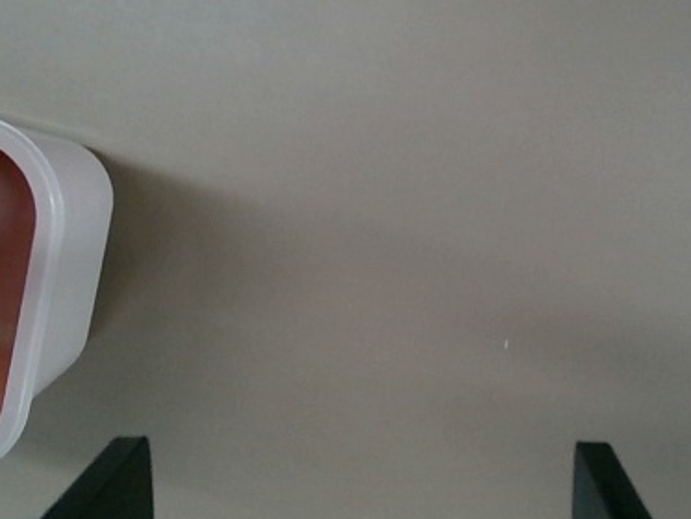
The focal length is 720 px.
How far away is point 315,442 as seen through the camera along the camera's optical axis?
2.015 ft

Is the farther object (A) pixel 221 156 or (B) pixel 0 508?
(B) pixel 0 508

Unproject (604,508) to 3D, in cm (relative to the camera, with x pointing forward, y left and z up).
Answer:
(12.4, -4.5, -4.3)

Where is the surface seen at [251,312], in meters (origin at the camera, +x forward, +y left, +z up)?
(0.600, 0.075, -0.042)

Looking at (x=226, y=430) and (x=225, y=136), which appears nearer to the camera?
(x=225, y=136)

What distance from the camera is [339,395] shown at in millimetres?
604

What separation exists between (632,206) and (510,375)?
0.17 meters

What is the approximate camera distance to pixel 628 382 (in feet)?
1.87

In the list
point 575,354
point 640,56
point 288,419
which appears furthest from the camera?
point 288,419

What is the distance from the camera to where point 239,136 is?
574mm

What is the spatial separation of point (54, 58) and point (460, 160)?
13.07 inches

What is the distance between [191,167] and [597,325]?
1.144 ft

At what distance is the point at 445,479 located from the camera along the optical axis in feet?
1.99

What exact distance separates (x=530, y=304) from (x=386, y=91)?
0.20 metres

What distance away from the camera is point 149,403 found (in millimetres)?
627

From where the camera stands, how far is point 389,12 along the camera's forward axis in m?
0.54

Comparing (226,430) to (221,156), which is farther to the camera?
(226,430)

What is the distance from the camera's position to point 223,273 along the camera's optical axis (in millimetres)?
597

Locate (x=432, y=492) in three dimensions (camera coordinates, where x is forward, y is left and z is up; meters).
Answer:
(0.609, -0.074, -0.193)

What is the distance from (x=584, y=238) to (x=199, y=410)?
0.35 metres

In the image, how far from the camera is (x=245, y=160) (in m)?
0.58

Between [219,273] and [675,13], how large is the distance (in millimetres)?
413

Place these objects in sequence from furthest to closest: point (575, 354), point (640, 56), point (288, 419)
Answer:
point (288, 419) → point (575, 354) → point (640, 56)
